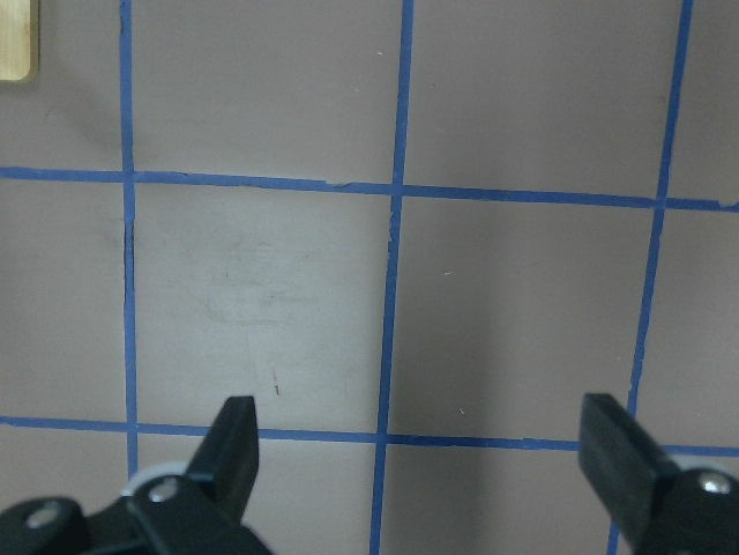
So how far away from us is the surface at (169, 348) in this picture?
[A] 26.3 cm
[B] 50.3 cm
B
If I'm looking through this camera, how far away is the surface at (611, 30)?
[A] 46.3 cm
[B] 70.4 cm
A
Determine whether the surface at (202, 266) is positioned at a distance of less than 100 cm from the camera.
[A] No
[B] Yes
B
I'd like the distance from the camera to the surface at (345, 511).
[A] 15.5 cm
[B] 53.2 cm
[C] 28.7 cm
B
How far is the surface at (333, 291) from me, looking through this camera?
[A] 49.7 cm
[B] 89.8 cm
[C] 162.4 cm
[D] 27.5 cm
A
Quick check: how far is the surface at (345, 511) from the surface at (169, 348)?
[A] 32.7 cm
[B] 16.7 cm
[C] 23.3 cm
C
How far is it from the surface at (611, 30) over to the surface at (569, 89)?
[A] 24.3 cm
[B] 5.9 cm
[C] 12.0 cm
B
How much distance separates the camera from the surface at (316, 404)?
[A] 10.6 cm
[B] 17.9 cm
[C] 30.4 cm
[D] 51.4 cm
D
